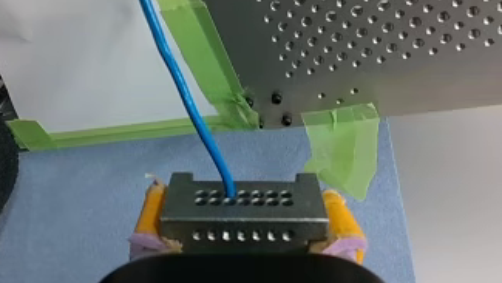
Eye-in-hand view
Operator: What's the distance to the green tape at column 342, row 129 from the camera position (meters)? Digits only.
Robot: 0.458
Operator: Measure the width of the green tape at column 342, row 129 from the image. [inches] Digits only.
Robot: 2.6
